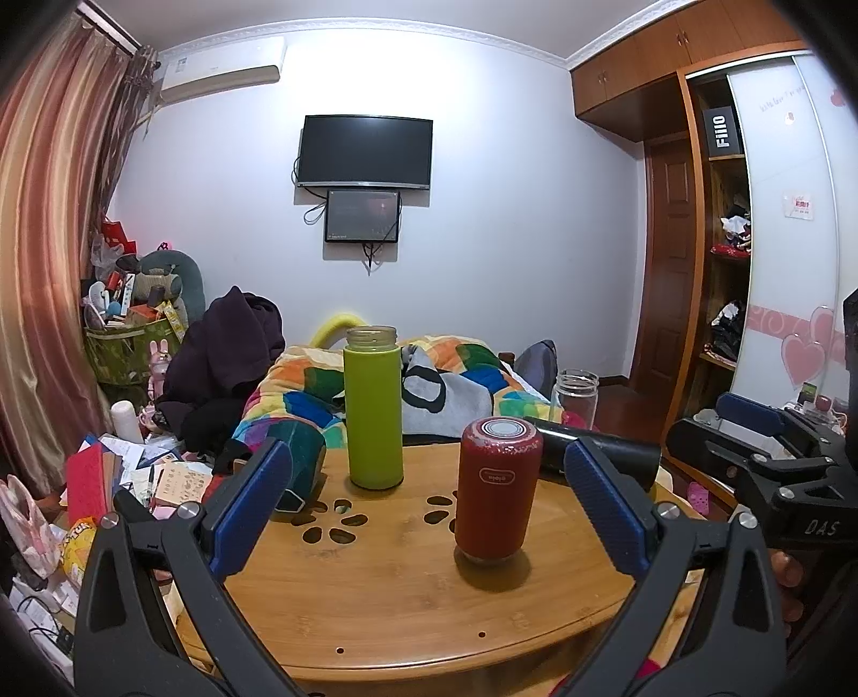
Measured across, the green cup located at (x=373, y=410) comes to 6 cm.
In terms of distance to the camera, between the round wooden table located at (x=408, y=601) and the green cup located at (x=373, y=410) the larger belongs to the green cup.
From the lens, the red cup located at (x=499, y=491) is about 21 cm away.
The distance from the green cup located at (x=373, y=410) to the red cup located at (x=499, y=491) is 17 cm.
